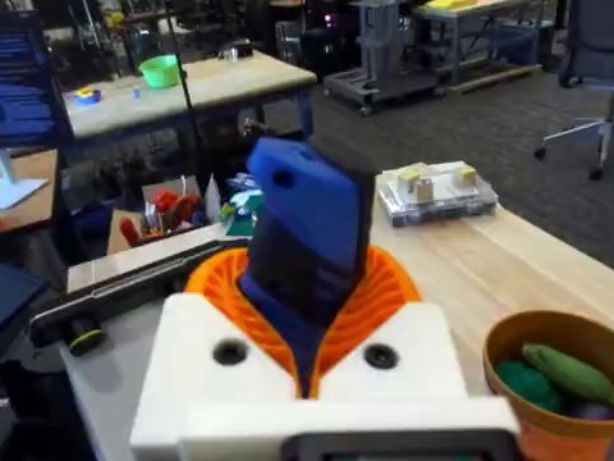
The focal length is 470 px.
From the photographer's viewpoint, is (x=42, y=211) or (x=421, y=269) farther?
(x=42, y=211)

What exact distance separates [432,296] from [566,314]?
0.212 meters

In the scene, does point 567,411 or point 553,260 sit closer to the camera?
point 567,411

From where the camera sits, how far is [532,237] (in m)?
0.783

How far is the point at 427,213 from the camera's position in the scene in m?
0.845

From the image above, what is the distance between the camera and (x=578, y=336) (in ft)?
1.606

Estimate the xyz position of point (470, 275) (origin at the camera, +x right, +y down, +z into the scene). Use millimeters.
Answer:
(245, 68, 715)

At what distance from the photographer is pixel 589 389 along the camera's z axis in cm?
45.4

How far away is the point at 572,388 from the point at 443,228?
0.402m

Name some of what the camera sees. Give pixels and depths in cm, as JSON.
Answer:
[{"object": "orange-tan bucket", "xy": [516, 352], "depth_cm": 51.0}]

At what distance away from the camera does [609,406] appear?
44.8cm

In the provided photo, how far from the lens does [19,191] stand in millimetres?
1154

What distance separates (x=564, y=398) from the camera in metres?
0.468

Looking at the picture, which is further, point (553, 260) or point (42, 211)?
point (42, 211)

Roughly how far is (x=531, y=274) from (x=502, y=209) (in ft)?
0.638

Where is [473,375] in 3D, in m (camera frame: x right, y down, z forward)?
(0.195, 0.170, 0.557)

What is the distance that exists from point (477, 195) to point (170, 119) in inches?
46.62

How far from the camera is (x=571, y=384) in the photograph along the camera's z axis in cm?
46.0
